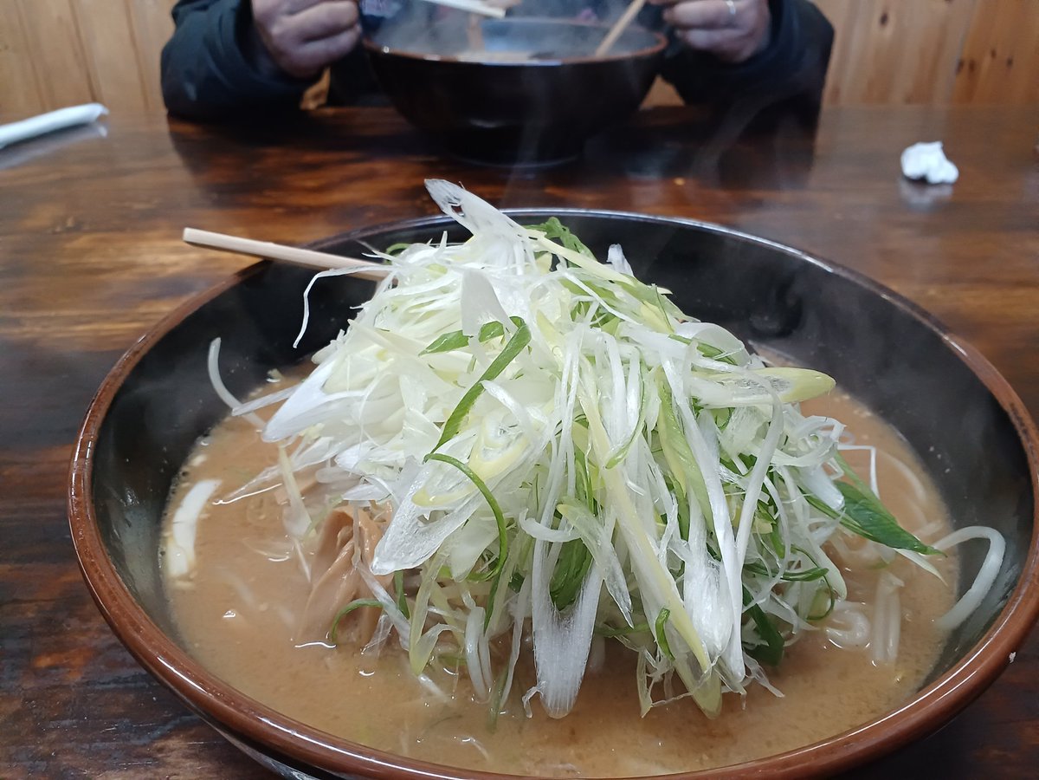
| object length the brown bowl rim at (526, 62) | 21.9 cm. |
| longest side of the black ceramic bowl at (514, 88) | 20.1 cm. |
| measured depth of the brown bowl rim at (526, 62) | 72.2 cm. |
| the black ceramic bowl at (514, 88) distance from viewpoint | 73.2 cm. |
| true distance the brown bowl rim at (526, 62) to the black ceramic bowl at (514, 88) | 2.0 cm. |
